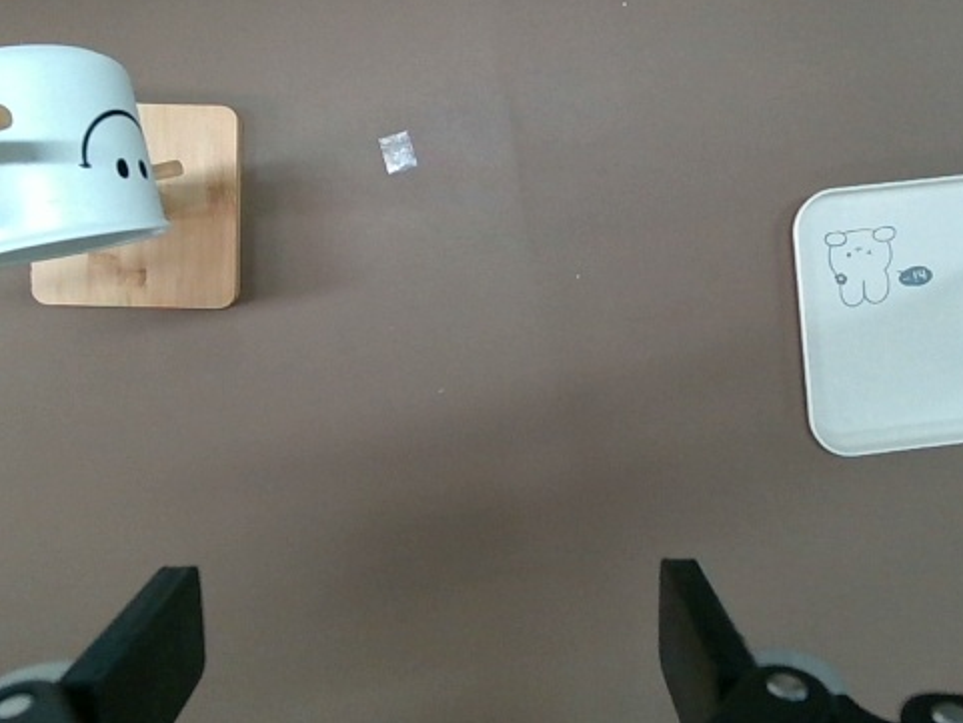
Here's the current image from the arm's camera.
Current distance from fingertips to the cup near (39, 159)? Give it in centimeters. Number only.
27.6
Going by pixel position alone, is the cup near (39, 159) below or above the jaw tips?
above
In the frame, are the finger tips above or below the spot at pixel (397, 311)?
below
